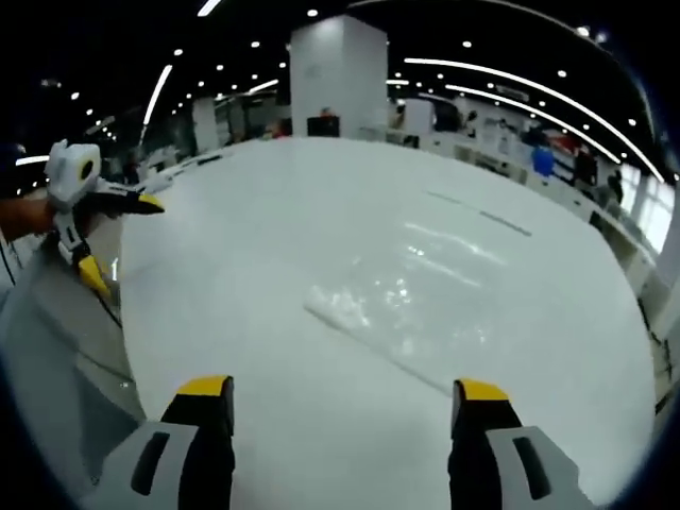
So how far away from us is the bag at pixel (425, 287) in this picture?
The bag at pixel (425, 287) is at a depth of 22.9 cm.
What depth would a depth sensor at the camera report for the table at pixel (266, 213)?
The range from the camera to the table at pixel (266, 213) is 36.8 cm.
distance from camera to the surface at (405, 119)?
The estimated depth of the surface at (405, 119) from the camera is 189.7 cm.
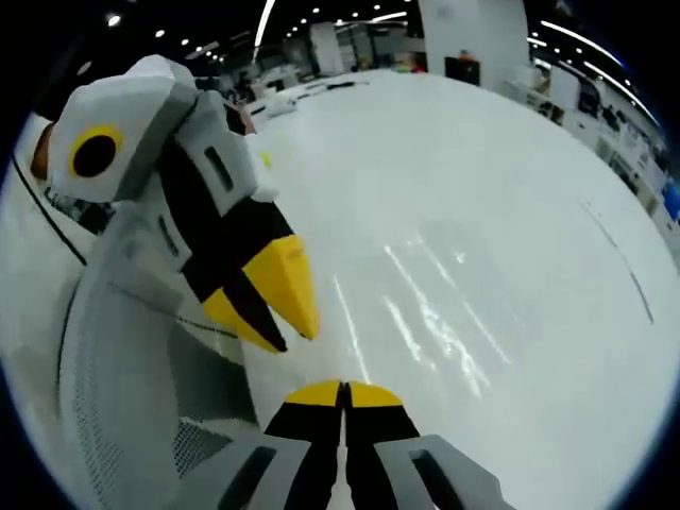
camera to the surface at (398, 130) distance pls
The range from the camera to the surface at (398, 130) is 39.8 cm.
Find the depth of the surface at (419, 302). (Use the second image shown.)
The distance between the camera and the surface at (419, 302) comes out to 19.5 cm.
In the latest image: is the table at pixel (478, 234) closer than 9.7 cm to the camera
No
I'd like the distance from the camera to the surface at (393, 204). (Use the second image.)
The estimated depth of the surface at (393, 204) from the camera is 27.0 cm.
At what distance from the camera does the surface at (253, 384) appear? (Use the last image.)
The camera is separated from the surface at (253, 384) by 17.8 cm.
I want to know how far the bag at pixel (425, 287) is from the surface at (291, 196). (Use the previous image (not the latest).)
The real-world distance between the bag at pixel (425, 287) and the surface at (291, 196) is approximately 32.2 cm.
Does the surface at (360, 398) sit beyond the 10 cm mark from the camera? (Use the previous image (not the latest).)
Yes
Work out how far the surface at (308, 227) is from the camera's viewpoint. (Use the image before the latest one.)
Looking through the camera, the surface at (308, 227) is about 32.5 cm away.
